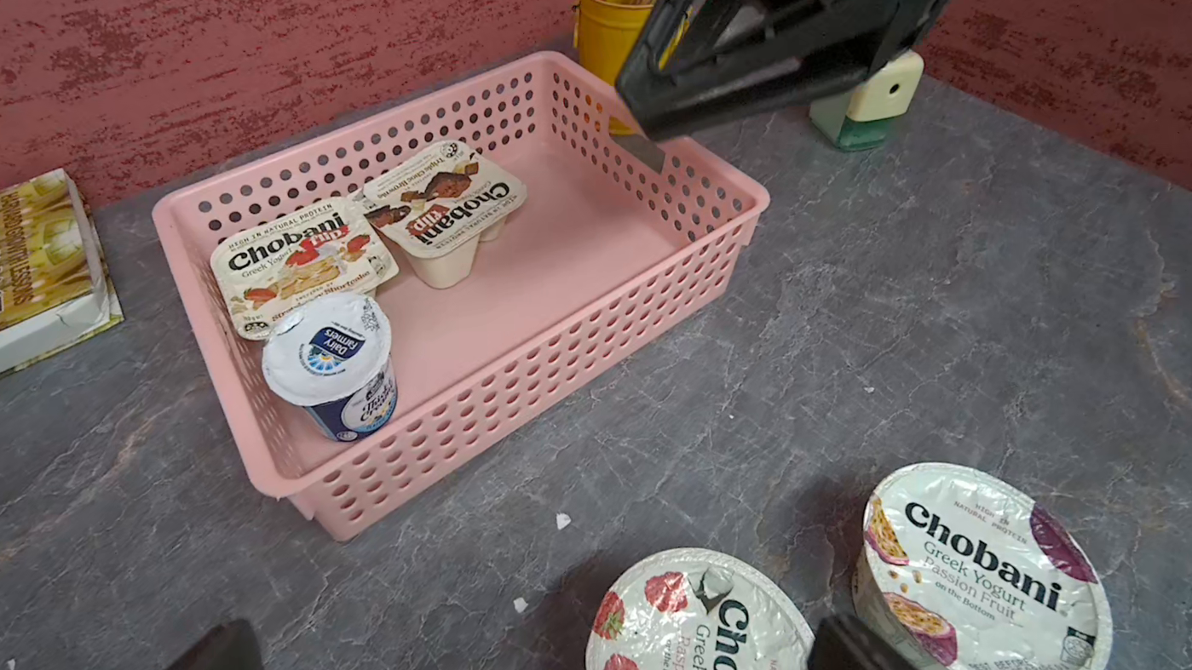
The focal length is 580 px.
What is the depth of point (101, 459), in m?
0.365
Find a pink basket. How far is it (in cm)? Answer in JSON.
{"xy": [618, 251], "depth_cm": 46.2}
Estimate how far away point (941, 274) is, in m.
0.439
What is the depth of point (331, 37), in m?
0.579
